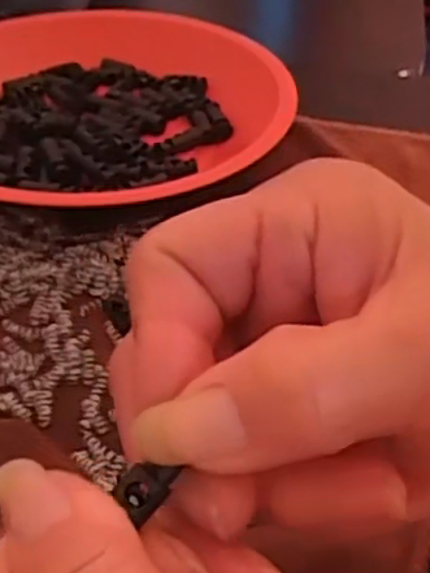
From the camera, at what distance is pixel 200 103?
42.8 cm

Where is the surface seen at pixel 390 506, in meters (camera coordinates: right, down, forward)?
(0.035, 0.043, 0.163)

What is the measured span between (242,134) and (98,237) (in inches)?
3.83

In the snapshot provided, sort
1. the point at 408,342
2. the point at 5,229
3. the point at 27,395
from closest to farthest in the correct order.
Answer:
1. the point at 408,342
2. the point at 27,395
3. the point at 5,229

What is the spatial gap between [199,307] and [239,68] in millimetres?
300

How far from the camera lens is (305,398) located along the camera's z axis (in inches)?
6.00

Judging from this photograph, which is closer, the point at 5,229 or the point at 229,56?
the point at 5,229

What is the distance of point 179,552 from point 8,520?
0.034 metres

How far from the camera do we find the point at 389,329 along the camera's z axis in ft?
0.514

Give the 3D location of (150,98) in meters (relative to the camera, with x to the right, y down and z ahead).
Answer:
(-0.034, -0.097, 0.434)

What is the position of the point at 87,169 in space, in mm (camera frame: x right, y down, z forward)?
(-56, -51, 369)

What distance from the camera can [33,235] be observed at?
352 millimetres

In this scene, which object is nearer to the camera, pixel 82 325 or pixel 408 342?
pixel 408 342

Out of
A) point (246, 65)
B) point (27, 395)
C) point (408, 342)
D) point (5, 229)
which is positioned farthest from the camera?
point (246, 65)

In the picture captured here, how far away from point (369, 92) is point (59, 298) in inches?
26.81

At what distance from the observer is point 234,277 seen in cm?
17.6

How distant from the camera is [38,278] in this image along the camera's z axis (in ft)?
1.083

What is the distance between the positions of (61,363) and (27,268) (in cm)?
5.4

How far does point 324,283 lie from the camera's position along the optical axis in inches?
6.74

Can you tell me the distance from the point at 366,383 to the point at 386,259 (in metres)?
0.031

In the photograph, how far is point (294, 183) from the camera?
0.593 ft

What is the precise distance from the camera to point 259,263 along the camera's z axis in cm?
17.5

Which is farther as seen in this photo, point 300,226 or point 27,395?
point 27,395
